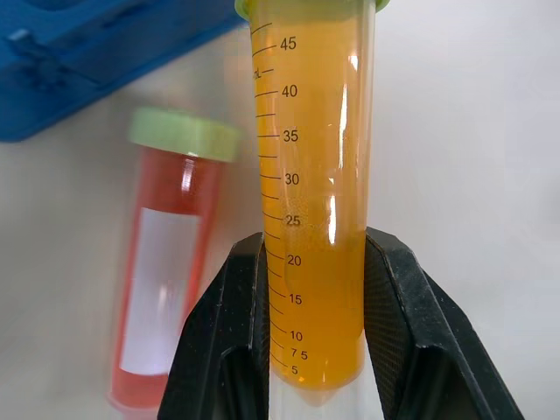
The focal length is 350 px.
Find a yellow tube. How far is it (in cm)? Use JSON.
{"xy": [314, 201], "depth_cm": 8.0}
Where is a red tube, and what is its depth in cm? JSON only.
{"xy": [167, 263], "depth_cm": 11.6}
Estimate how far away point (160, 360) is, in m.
0.12
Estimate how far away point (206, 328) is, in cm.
6.3
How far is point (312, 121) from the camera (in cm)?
7.6
